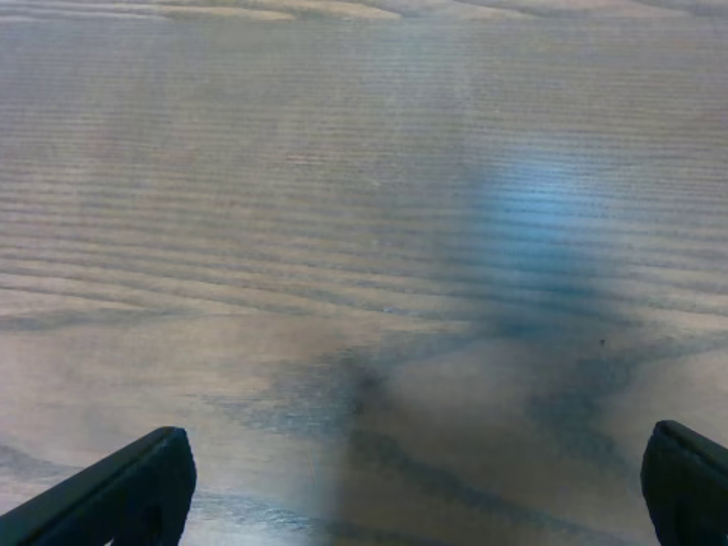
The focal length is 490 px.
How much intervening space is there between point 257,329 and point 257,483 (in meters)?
0.058

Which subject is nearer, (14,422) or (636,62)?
(14,422)

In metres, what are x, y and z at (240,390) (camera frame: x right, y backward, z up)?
(-0.047, -0.195, -0.045)

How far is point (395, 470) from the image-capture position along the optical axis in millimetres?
175

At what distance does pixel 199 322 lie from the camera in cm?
21.0

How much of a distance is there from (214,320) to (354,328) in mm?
58

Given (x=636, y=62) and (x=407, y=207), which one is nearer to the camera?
(x=407, y=207)

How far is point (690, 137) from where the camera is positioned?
0.218 metres

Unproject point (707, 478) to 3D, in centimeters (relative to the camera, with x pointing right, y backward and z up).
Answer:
(4.9, -6.6, -3.0)

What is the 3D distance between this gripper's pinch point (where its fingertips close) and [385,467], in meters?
0.089

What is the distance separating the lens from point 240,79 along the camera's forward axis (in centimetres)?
26.8

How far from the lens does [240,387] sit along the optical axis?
196 millimetres

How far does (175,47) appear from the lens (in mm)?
285

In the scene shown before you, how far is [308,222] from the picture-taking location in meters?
0.224

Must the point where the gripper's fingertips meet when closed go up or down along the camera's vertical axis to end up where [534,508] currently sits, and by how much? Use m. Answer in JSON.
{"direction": "down", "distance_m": 0.047}

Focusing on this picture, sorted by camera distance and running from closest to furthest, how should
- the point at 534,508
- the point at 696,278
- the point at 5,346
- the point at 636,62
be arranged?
the point at 534,508
the point at 696,278
the point at 5,346
the point at 636,62

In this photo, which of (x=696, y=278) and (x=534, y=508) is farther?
(x=696, y=278)

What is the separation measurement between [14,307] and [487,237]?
20.6 centimetres

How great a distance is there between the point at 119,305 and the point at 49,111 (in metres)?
0.130

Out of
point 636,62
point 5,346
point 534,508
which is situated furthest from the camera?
point 636,62

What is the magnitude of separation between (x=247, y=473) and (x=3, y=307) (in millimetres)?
135

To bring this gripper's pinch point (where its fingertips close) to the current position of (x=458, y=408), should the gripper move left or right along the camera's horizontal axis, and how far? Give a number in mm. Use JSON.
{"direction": "right", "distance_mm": 28}

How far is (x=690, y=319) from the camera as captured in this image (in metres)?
0.182

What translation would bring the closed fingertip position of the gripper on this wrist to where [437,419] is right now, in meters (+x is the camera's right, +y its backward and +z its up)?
(0.020, -0.085, -0.020)

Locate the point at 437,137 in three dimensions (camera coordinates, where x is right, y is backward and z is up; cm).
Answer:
(3.6, -23.5, 6.5)

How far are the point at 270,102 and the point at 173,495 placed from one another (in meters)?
0.209

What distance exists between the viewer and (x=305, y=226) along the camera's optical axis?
0.731 ft
